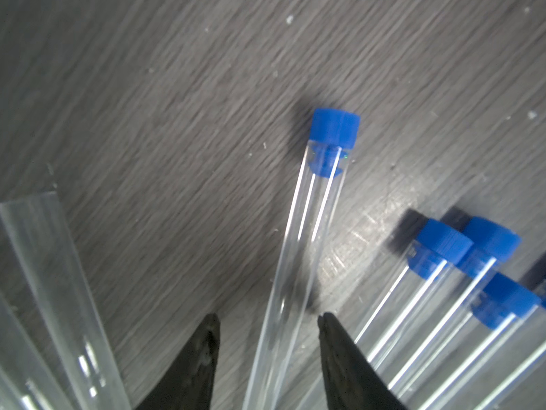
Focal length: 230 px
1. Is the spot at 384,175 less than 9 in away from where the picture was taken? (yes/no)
yes
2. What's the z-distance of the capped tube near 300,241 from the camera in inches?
about 3.7 in
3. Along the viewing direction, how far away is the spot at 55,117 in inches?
about 3.0 in
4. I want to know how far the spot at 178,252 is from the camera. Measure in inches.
about 3.6 in
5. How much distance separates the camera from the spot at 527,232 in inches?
about 4.1 in
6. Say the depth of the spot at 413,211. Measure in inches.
about 3.8 in
